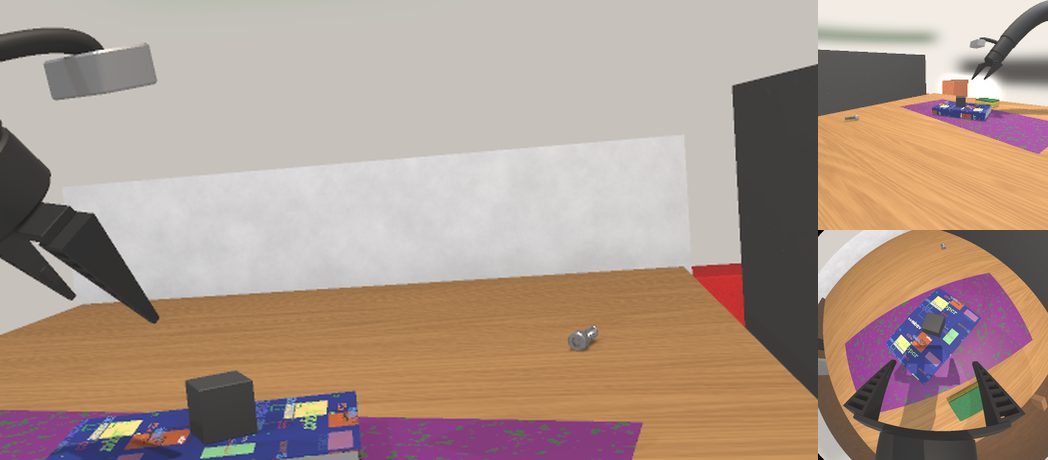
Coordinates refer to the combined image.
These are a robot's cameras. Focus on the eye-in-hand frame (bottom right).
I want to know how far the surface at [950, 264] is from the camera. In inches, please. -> Close to 12 in.
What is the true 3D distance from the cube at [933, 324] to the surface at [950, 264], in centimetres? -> Around 28 cm.
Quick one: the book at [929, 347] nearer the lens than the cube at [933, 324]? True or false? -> False.
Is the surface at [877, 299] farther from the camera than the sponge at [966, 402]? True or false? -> True.
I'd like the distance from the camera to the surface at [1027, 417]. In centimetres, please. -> That's 79 cm.
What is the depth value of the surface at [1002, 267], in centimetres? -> 27 cm or so.
